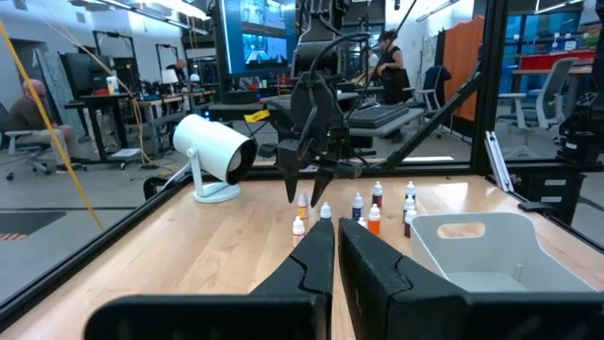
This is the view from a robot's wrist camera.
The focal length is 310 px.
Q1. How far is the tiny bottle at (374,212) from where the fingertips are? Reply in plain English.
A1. The tiny bottle at (374,212) sits 393 mm from the gripper's fingertips.

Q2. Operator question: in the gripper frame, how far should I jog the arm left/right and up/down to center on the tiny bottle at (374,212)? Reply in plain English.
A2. Aligning the claw with the tiny bottle at (374,212) in the tool frame takes 99 mm to the right and 169 mm down.

